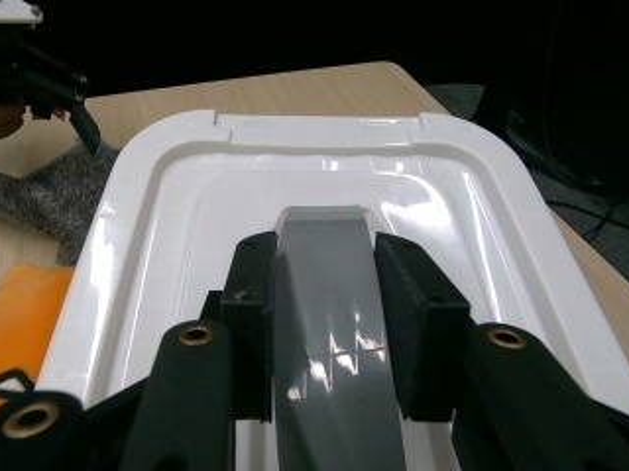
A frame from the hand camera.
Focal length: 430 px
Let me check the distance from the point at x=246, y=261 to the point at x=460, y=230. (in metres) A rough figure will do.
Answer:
approx. 0.11 metres
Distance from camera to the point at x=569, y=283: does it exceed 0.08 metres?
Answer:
yes
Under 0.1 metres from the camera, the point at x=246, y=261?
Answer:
yes
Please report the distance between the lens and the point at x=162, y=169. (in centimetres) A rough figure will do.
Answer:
approx. 17 centimetres
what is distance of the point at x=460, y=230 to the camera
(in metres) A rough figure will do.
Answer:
approx. 0.17 metres
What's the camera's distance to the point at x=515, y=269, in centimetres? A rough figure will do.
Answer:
approx. 15 centimetres
